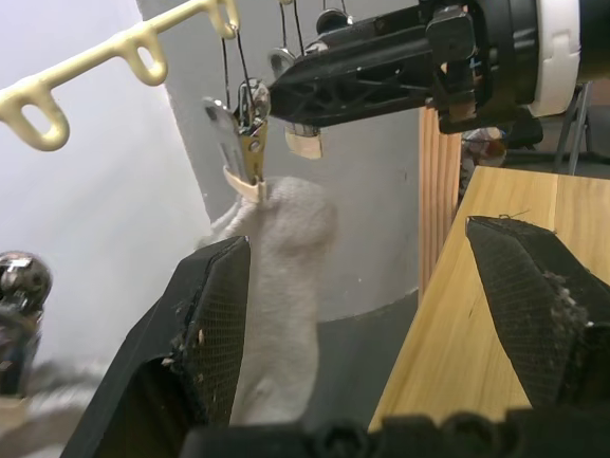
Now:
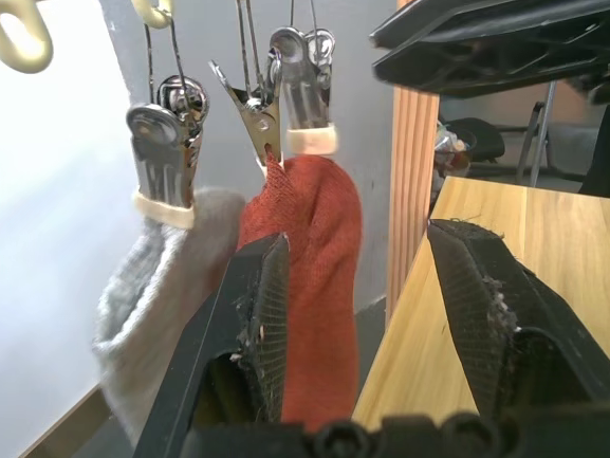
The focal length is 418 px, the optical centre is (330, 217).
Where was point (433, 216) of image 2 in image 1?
[464, 207]
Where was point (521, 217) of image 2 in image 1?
[551, 204]
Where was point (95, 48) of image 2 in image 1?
hidden
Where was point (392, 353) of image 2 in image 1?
[421, 335]
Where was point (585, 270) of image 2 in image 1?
out of view
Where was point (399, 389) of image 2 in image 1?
[427, 368]
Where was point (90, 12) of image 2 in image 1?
[133, 21]
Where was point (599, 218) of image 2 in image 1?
out of view
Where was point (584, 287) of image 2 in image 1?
out of view
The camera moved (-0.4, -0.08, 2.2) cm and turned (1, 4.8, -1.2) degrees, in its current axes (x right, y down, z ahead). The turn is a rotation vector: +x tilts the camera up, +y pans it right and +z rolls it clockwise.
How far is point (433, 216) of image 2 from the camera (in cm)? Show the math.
Match in image 1: (464, 207)
Lens distortion: small
With the camera's turn undone = (464, 207) rotated by (-1, -4.8, 1.2) degrees = (426, 217)
Disparity in x = 426 − 433 = -7 px, too small to triangulate
Depth ≈ 45.7 cm
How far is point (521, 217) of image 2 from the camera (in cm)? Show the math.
Match in image 1: (551, 204)
Lens distortion: small
With the camera's turn undone = (551, 204) rotated by (-1, -4.8, 1.2) degrees = (508, 216)
Disparity in x = 508 − 521 = -13 px
Pixels from centre = 508 − 330 = 178 px
Depth = (focal length × move right − pixels from centre × move ahead) ÷ disparity = (418 × (-0.4) − 178 × 2.2) ÷ (-13) = (-167.2 − 391.6) ÷ (-13) = -558.8 ÷ (-13) = 43.0 cm
